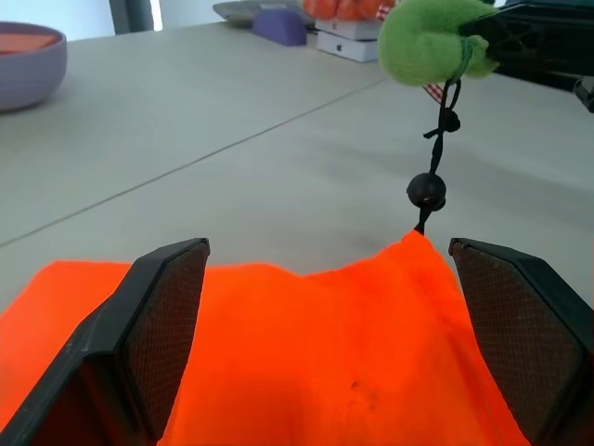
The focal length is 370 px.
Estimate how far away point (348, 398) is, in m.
0.138
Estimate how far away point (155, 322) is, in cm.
6.8
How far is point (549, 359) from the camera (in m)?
0.064
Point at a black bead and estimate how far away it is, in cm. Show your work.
Location: (425, 190)
Endpoints: (422, 208), (432, 173)
Apparent size = √((432 - 422)² + (208 - 173)²) = 36 px
Actual size ≈ 1.7 cm
Depth = focal length × actual size / apparent size = 370 × 1.7 / 36 = 17.5 cm
